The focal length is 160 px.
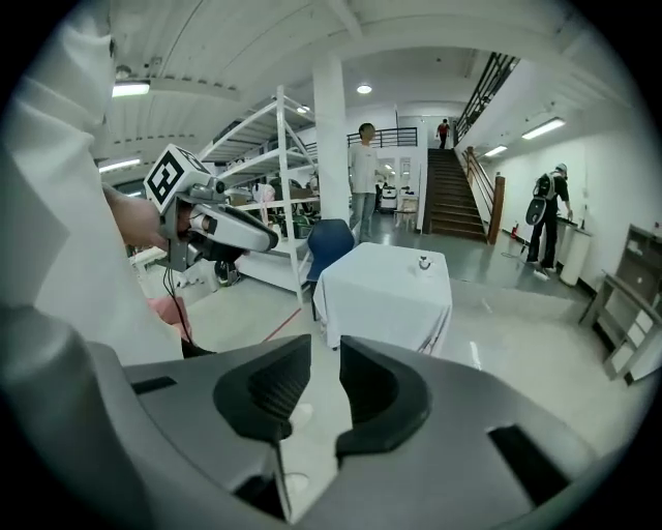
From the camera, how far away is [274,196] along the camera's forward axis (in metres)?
1.495

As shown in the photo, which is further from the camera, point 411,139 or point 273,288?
point 411,139

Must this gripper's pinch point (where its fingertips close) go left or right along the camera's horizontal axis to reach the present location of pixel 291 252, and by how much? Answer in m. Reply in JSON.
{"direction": "left", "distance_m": 0.368}

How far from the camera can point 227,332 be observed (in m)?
1.282

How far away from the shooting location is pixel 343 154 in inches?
57.97

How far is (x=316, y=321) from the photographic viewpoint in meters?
1.430

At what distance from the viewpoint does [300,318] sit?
1.470 metres

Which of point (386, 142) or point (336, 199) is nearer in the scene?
point (336, 199)

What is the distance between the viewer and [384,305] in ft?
2.307

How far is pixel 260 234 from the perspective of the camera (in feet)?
0.604

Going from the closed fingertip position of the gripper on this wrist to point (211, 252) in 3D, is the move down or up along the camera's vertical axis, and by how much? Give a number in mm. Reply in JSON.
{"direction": "up", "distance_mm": 69}

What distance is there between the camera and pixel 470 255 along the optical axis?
1891mm

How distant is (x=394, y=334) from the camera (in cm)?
71.9

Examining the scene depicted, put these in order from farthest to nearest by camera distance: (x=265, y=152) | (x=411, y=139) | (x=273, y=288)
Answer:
1. (x=411, y=139)
2. (x=273, y=288)
3. (x=265, y=152)

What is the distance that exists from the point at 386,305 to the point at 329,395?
70.9 cm

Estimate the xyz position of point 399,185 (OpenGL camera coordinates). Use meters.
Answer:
(2.763, 3.095, -5.566)

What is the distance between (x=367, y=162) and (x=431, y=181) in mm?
1493

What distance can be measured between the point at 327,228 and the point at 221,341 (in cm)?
148.4

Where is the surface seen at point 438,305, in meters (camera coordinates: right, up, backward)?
(0.445, -0.176, -0.562)

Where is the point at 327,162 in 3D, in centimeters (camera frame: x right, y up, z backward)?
(-3.1, 102.7, -142.2)

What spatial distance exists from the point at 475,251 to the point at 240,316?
345.5 cm

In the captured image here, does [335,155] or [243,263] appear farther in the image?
[243,263]

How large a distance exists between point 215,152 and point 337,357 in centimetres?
293.4

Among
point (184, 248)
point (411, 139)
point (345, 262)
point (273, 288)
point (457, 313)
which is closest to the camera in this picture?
point (184, 248)

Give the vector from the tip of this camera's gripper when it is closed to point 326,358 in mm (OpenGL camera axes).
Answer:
(-24, -662, -959)

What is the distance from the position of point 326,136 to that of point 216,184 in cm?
161.2

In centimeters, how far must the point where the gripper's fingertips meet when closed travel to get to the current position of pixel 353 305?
72.8
